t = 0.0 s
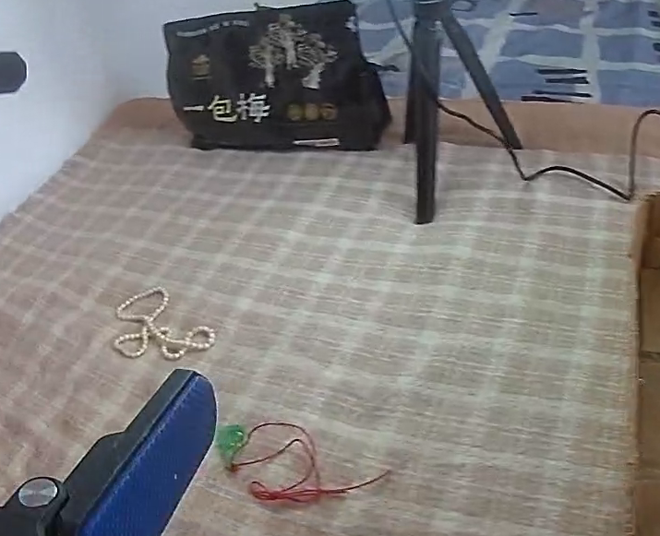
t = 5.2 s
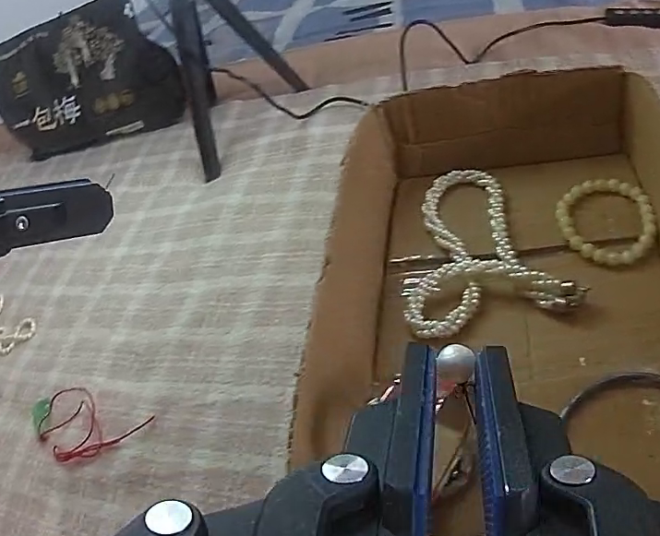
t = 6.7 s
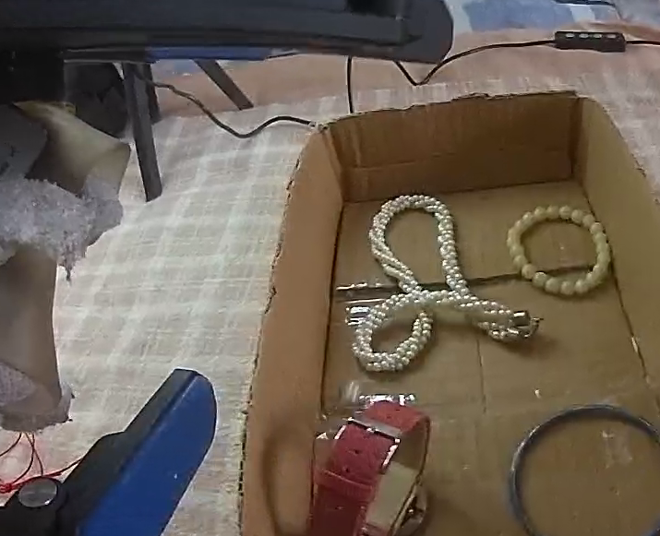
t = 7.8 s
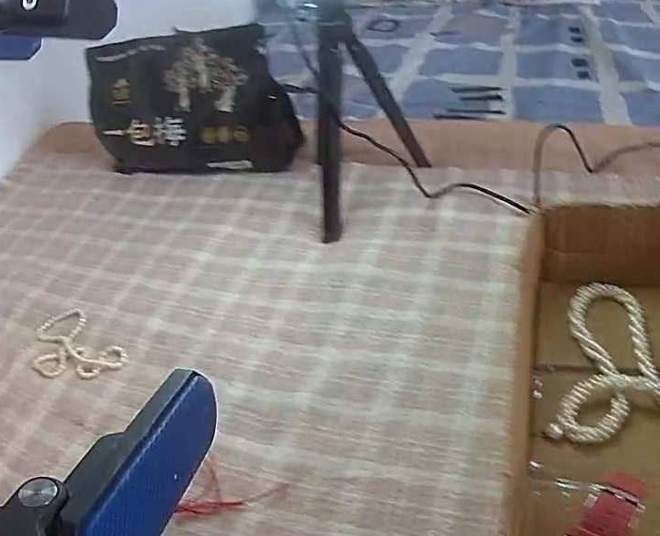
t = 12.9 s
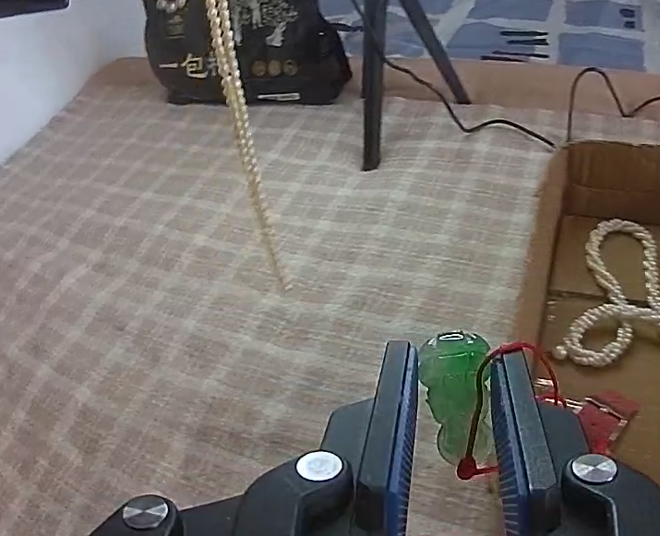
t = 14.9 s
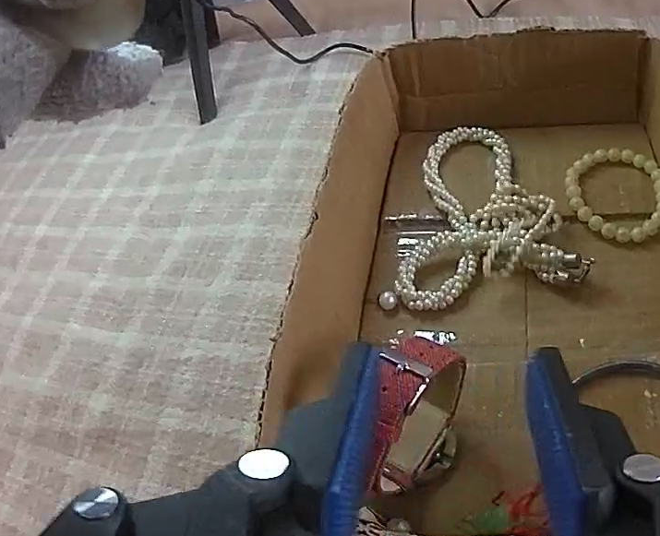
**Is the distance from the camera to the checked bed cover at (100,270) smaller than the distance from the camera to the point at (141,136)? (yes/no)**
Yes

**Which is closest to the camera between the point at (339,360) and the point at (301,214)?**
The point at (339,360)

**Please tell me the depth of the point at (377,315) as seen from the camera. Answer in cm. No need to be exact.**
27 centimeters

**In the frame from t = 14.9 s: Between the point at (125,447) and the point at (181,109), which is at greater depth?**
The point at (181,109)

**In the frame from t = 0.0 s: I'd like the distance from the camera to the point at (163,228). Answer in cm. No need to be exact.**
52 centimeters

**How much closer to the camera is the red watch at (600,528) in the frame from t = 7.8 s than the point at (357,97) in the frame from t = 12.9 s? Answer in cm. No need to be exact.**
40 centimeters

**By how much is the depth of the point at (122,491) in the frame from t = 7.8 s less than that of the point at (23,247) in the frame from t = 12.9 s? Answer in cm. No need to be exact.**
42 centimeters

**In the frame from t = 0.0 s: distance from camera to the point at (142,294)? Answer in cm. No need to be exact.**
45 centimeters

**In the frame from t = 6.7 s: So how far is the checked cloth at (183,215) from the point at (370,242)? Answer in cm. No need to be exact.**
15 centimeters

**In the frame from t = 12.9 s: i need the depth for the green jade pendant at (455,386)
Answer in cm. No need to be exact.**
12 centimeters

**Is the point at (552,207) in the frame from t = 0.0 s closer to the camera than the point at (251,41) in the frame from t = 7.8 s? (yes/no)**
Yes

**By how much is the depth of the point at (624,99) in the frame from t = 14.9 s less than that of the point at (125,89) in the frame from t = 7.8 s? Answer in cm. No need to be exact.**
28 centimeters

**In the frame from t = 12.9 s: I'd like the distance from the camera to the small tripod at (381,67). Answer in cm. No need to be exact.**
46 centimeters

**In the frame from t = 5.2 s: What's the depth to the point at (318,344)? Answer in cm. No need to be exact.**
23 centimeters

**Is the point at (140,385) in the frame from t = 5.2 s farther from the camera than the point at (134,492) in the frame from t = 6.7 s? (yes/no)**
Yes

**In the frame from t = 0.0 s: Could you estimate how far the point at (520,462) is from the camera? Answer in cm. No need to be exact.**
27 centimeters

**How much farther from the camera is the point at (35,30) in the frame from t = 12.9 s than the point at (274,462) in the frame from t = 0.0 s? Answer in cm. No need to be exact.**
33 centimeters

